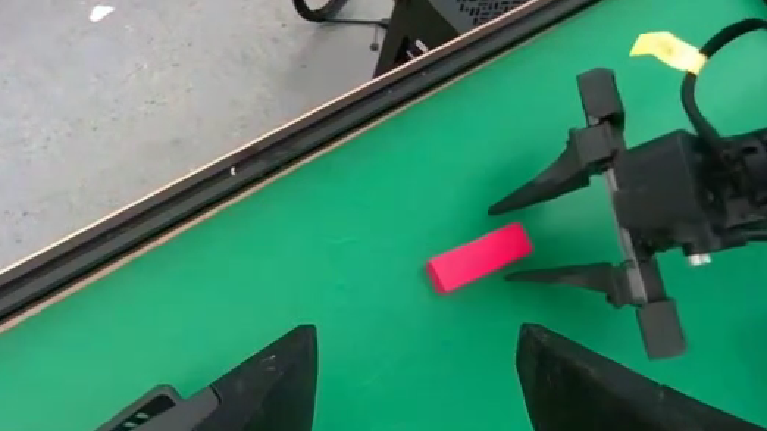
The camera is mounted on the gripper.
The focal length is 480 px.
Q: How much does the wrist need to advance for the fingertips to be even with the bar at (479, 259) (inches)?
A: ~8.5 in
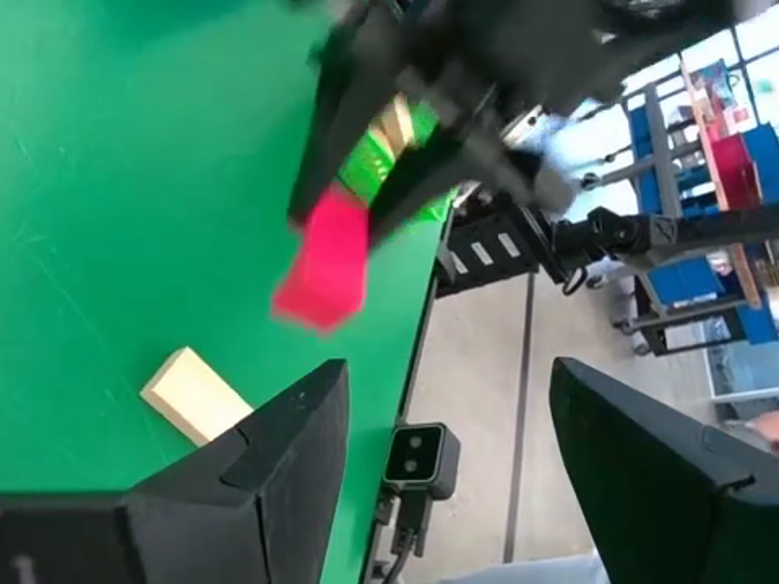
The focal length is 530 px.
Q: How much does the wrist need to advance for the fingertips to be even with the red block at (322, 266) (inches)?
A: ~4.2 in
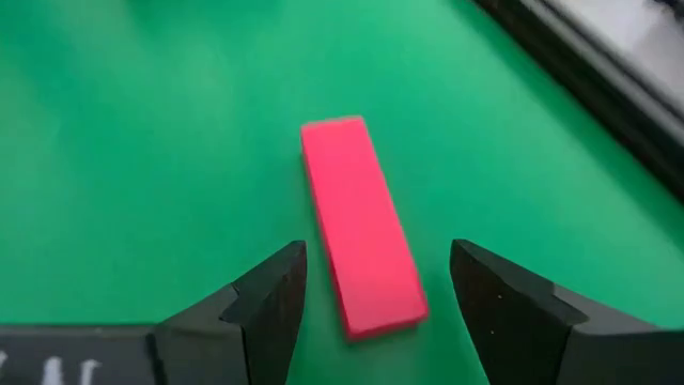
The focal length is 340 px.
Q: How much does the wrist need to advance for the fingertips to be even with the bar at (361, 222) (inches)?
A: ~0.4 in
